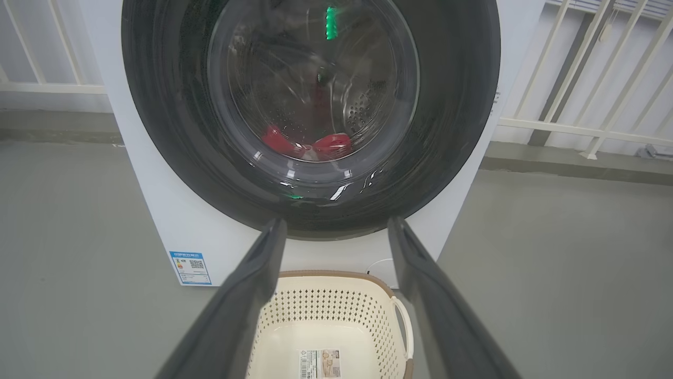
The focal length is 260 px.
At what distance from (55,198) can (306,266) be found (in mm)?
922

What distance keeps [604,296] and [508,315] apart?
1.033ft

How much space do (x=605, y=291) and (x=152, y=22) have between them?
3.609 feet

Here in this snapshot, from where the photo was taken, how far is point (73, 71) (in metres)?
1.030

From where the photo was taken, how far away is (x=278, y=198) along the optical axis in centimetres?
40.8

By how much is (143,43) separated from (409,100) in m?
0.338

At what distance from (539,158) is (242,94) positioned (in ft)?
4.573

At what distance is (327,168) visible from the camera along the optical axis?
0.461 meters

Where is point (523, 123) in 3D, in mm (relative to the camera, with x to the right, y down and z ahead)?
(927, -312, 1250)

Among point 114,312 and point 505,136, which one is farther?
point 505,136

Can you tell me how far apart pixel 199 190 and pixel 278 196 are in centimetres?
11.9

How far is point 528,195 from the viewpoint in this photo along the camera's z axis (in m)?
1.028

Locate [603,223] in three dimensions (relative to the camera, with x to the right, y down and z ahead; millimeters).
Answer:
(991, 135, 911)

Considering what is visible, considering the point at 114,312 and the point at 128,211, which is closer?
the point at 114,312

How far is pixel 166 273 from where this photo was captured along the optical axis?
2.004 ft

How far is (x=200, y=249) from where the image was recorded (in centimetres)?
50.0

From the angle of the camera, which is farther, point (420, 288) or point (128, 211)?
point (128, 211)

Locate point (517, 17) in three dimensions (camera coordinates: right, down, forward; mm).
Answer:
(226, -213, 308)

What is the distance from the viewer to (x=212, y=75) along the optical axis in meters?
0.342

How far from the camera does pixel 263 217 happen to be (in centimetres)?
41.4

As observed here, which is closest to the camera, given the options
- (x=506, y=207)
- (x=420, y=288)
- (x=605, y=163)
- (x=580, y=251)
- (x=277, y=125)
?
(x=420, y=288)

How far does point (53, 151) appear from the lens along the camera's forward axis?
3.415 feet

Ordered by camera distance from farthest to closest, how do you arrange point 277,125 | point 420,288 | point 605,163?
1. point 605,163
2. point 277,125
3. point 420,288
